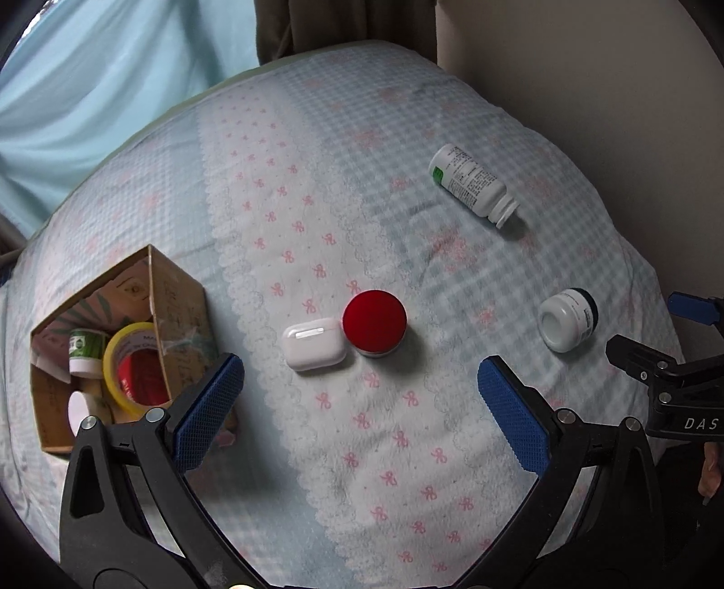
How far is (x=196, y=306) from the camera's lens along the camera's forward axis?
0.25m

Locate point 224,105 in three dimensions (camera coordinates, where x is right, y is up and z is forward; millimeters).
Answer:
(-276, 346, 433)

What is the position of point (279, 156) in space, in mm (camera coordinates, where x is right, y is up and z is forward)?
(-115, 169, 353)

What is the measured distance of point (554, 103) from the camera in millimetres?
397

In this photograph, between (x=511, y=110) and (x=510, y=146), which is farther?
(x=511, y=110)

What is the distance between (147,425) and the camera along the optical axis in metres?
0.06

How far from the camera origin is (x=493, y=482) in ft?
0.59

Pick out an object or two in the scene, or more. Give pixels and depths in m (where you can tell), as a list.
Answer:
- bed [407,453]: 0.206 m
- cardboard box [177,317]: 0.204 m
- white earbud case [314,347]: 0.238 m
- light blue curtain [113,91]
- red-lidded jar [375,323]: 0.223 m
- white-lidded jar [76,410]

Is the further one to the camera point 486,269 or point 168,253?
point 168,253

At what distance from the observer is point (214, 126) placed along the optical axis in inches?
16.06

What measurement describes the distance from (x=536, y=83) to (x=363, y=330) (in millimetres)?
629

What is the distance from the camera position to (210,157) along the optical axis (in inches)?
14.63

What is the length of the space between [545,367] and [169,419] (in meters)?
0.29

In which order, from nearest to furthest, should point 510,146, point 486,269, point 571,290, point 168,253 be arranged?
1. point 571,290
2. point 486,269
3. point 168,253
4. point 510,146

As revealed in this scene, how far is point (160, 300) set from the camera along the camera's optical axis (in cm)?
18.7

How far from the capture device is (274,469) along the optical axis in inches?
8.08

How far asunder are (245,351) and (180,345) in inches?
2.99

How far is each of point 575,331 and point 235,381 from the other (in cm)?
25.5
